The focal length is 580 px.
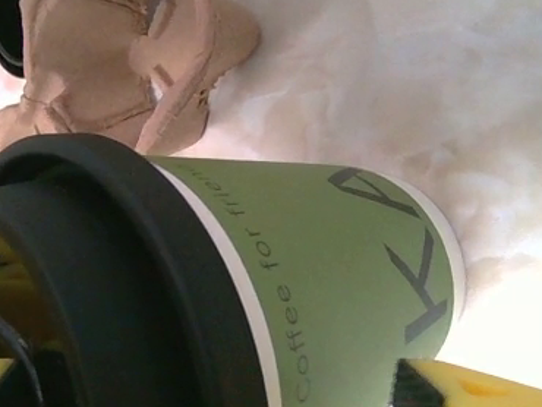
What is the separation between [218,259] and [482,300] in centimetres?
10.6

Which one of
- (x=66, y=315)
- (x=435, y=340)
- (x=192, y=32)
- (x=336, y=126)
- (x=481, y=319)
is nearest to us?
(x=66, y=315)

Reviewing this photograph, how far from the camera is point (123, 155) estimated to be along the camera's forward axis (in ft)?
0.296

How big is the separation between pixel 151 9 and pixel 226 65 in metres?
0.067

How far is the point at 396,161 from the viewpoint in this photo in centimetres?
17.7

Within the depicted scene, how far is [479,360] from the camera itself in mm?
168

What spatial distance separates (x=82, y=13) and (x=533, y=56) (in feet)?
0.544

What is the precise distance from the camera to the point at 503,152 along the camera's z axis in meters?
0.157

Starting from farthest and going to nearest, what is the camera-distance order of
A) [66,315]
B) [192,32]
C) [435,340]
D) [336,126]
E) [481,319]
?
1. [192,32]
2. [336,126]
3. [481,319]
4. [435,340]
5. [66,315]

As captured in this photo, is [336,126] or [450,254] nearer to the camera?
[450,254]

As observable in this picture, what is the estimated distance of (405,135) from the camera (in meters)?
0.174

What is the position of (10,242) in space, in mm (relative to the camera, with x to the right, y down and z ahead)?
(-38, 6, 82)

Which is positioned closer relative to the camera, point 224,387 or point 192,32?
point 224,387

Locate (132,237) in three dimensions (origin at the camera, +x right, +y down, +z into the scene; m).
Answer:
(-0.021, 0.005, 0.086)

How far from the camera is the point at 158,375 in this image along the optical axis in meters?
0.077

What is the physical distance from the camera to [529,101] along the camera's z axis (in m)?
0.151

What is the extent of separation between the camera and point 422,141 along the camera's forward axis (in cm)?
17.1

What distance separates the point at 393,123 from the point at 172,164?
3.65 inches

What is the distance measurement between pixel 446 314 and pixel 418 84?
6.5cm

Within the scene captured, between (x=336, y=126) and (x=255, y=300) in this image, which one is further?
(x=336, y=126)

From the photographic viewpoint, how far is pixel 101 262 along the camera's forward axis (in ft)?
0.263

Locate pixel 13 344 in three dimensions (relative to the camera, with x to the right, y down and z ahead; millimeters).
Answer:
(-43, 24, 93)
